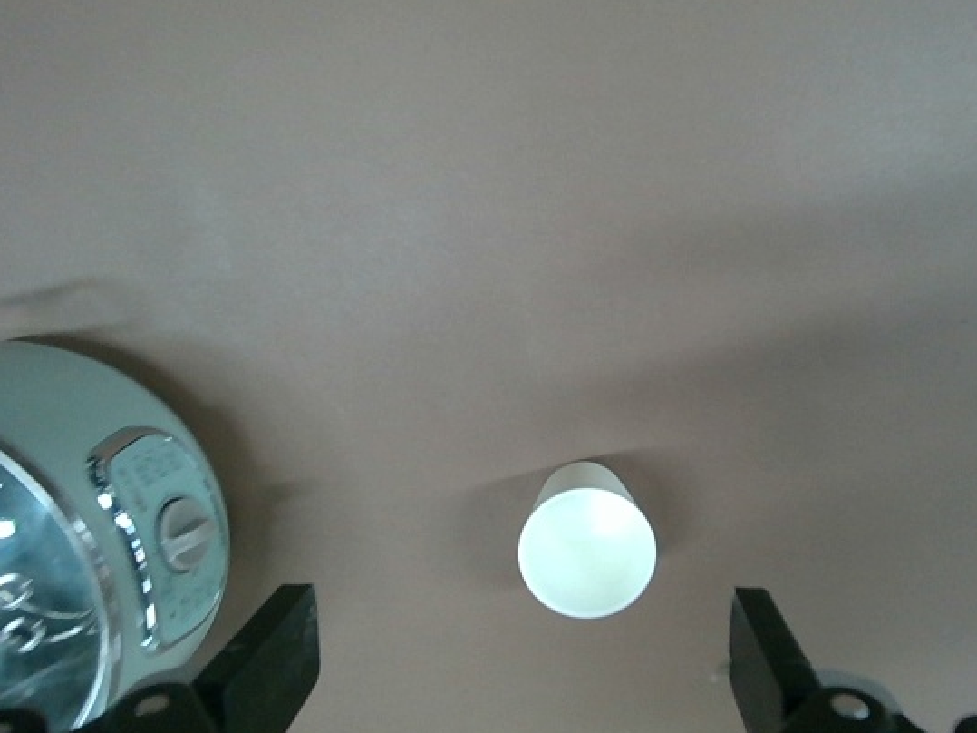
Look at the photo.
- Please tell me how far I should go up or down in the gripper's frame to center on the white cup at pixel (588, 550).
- down by 0.064 meters
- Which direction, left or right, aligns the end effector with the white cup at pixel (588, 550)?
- right
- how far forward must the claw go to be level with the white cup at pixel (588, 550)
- approximately 0.222 meters
